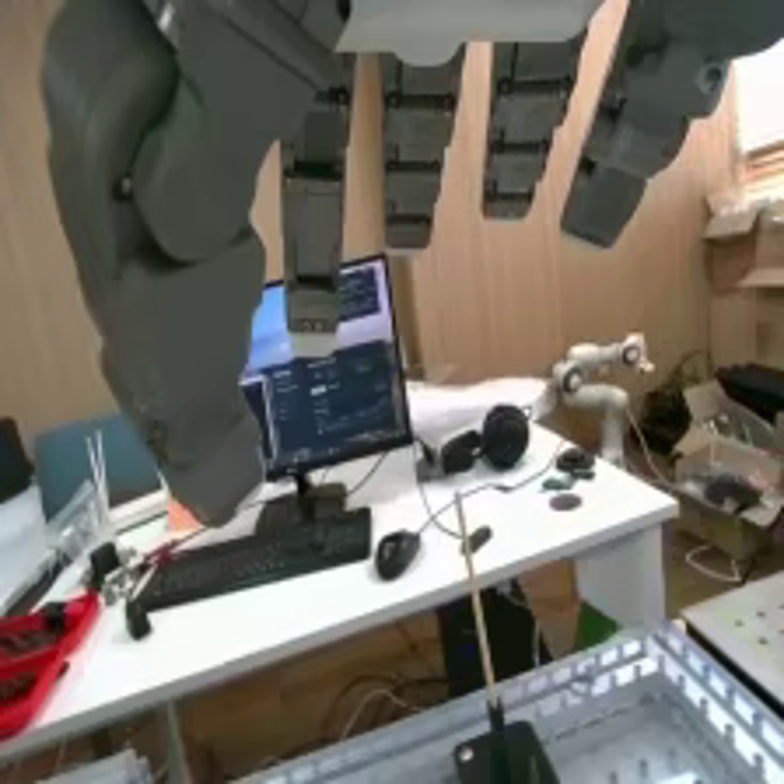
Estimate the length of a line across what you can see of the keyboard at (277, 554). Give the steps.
True size ~ 42.8 cm
Edge pixels: (145, 586), (370, 533)
Size in the image = sqrt((370 - 145)**2 + (586 - 533)**2) = 231 px
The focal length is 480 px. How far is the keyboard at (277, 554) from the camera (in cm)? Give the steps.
Depth = focal length * true size / size in the image = 480 * 42.8 / 231 = 88.9 cm
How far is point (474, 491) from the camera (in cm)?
98.1
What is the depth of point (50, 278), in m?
2.532
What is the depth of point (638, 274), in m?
2.869
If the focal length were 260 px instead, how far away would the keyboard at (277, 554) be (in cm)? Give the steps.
Depth = focal length * true size / size in the image = 260 * 42.8 / 231 = 48.2 cm
